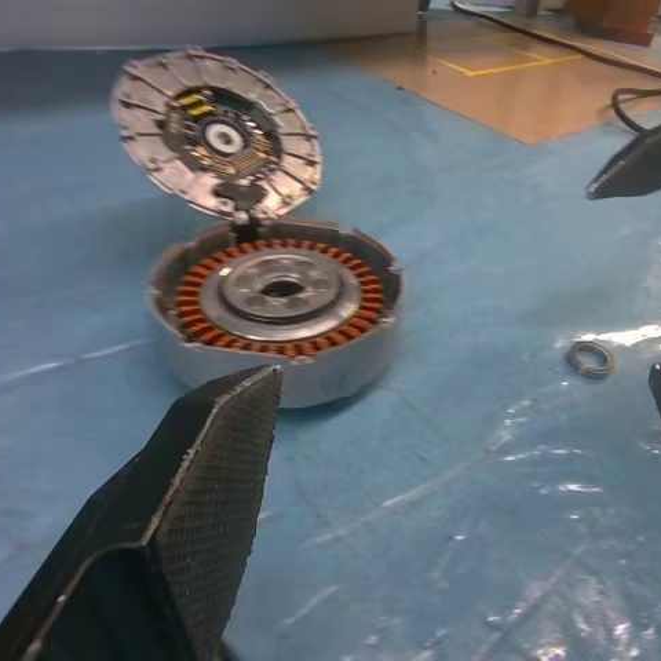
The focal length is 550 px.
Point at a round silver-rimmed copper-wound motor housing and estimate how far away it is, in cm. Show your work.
Location: (302, 299)
Opposite edges: (152, 298), (396, 325)
Size in pixels = √((396 - 152)² + (325 - 298)²) = 245 px
True size ≈ 8.8 cm
Distance from the camera = focal length × true size / size in pixels = 550 × 8.8 / 245 = 19.8 cm
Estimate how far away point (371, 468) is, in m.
0.18
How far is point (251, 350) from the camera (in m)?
0.18
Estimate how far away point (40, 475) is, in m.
0.17
